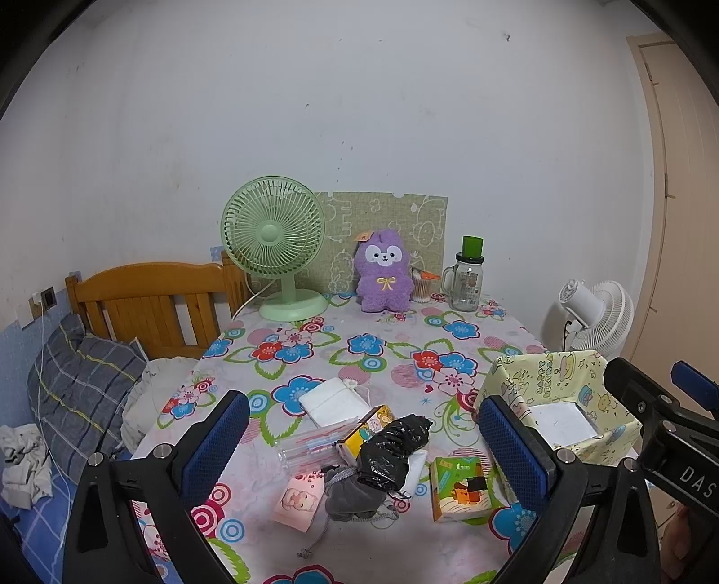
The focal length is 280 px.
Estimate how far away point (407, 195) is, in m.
0.69
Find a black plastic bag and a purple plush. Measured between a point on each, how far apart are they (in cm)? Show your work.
Black plastic bag: pixel (383, 467), depth ≈ 22.3 cm
Purple plush: pixel (385, 285), depth ≈ 65.1 cm
Offset across the image ≈ 21.0 cm
Depth offset = 65.1 − 22.3 = 42.8 cm
Total distance = √(offset across the image² + depth offset²) = √(21.0² + 42.8²) = 47.7 cm
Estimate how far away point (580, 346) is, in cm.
68.2
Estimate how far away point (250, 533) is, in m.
0.19
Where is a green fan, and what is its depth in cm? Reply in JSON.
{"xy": [273, 219], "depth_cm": 48.8}
